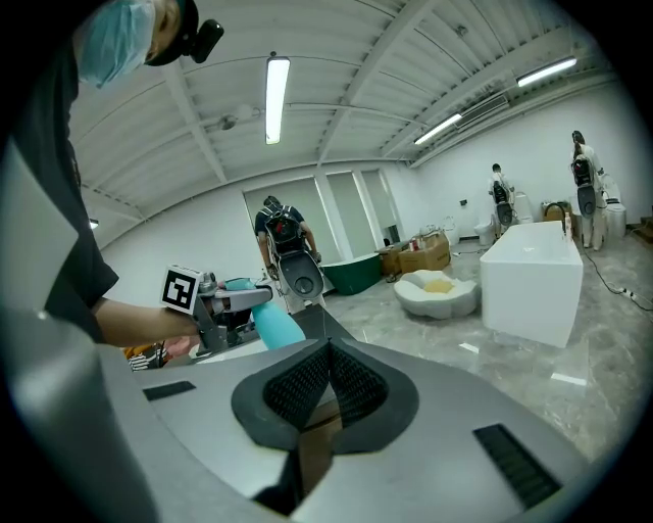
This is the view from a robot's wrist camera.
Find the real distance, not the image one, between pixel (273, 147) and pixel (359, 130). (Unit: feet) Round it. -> 5
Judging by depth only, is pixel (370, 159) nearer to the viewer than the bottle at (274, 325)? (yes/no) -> no
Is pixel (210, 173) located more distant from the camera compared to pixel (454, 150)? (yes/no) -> no
